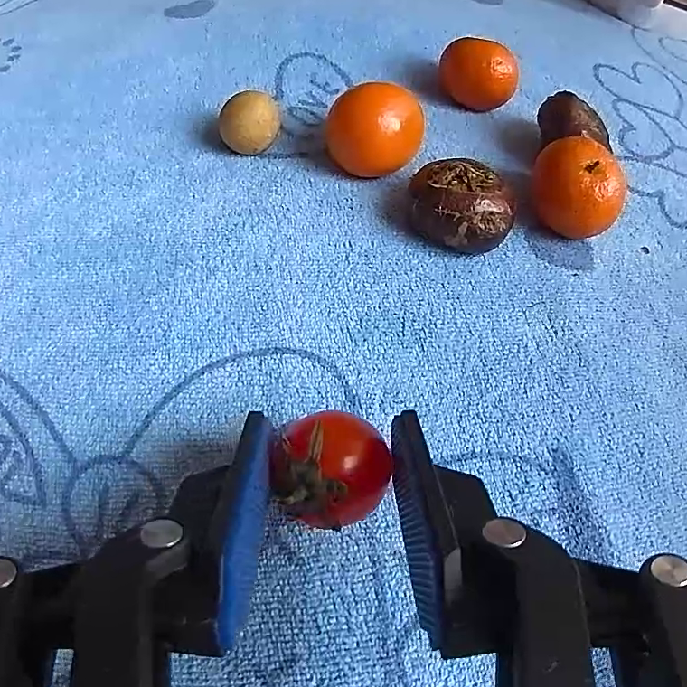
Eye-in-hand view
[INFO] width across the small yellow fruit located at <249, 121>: 0.025 m
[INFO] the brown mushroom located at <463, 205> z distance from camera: 0.182 m
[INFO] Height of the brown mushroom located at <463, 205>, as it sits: 0.021 m
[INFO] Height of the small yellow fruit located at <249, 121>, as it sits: 0.018 m
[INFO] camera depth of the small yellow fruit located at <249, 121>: 0.207 m
